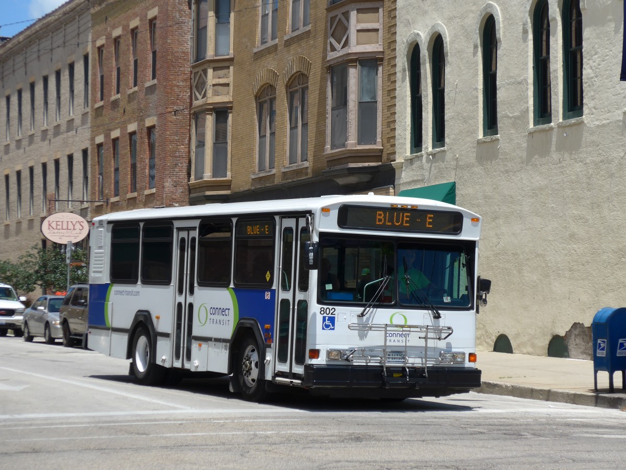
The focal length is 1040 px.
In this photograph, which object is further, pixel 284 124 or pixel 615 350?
pixel 284 124

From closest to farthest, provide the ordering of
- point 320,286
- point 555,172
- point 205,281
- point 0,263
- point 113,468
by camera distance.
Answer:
point 113,468 < point 320,286 < point 205,281 < point 555,172 < point 0,263

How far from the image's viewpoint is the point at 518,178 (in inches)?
859

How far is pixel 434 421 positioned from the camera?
477 inches

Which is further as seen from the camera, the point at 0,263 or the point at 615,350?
the point at 0,263

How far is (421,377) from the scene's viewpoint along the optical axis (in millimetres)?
13398

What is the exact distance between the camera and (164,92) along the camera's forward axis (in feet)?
118

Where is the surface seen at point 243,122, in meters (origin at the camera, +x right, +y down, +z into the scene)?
(-2.17, -3.49, 32.53)

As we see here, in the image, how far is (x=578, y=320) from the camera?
20.1 m

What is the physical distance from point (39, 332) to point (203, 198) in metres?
6.81

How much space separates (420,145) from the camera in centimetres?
2542

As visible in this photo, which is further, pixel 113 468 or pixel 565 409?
pixel 565 409

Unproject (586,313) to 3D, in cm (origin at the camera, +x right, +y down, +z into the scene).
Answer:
(523, 150, 1997)

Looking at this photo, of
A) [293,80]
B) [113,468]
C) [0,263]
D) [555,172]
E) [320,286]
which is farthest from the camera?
[0,263]

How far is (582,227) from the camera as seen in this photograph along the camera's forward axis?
2006 centimetres

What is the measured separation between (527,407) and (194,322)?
501 centimetres

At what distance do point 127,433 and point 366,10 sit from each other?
1813cm

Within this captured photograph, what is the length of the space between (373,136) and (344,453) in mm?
17771

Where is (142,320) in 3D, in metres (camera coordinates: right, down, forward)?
(-2.77, 1.39, 16.95)

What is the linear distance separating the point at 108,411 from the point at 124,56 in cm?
2855

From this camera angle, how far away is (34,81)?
48281 millimetres

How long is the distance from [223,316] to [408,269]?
9.57 feet

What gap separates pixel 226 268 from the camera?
1497 centimetres
